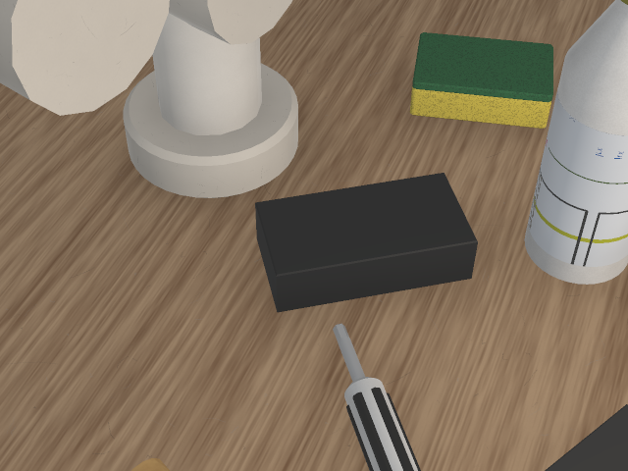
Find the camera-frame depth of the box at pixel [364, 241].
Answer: About 57.2 cm.
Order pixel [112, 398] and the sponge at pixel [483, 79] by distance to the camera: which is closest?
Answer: Pixel [112, 398].
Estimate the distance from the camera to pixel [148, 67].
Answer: About 73.8 cm.
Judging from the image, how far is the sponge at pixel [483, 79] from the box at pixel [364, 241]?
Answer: About 17.5 cm.
